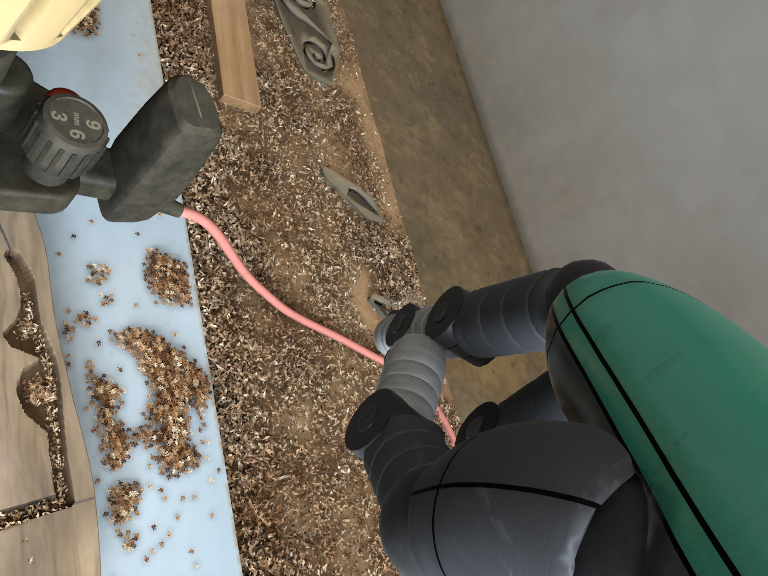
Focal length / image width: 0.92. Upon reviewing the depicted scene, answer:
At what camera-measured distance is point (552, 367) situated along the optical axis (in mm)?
123

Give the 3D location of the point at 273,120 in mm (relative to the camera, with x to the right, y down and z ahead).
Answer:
(-110, -166, 706)

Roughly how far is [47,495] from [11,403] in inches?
2.17

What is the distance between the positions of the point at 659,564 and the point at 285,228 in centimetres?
59.6

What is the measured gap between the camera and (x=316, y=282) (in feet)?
2.154

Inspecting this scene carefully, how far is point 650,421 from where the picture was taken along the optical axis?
96 millimetres

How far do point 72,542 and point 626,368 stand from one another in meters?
0.373

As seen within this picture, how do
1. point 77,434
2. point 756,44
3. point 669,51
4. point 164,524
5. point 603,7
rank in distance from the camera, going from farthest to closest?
point 603,7
point 669,51
point 756,44
point 164,524
point 77,434

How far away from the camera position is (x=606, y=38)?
230.9 cm

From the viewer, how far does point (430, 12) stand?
277.1cm

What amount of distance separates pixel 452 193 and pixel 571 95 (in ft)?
1.745

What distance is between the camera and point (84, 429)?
1.465 feet

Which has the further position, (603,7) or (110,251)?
(603,7)

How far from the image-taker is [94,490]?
16.08 inches

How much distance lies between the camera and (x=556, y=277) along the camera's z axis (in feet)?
0.473

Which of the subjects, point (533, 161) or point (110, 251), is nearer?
point (110, 251)

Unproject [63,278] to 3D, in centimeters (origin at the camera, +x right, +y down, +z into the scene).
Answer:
(-21.6, -0.6, 47.9)

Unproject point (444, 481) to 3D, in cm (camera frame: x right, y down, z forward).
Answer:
(1.0, 3.1, 11.4)

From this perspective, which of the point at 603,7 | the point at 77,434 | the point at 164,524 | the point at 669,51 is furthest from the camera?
the point at 603,7

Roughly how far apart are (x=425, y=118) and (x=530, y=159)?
1.316 ft

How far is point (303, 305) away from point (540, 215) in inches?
76.00

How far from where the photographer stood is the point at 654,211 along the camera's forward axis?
2149mm
